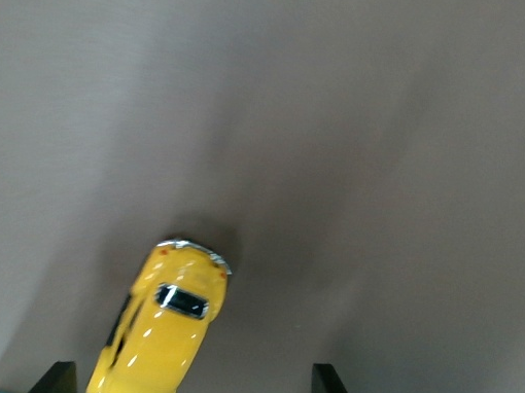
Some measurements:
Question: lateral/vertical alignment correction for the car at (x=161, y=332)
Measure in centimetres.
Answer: 1.8 centimeters to the left, 0.7 centimeters up

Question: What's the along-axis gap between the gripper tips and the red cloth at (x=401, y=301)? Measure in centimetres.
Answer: This photo doesn't show any red cloth.

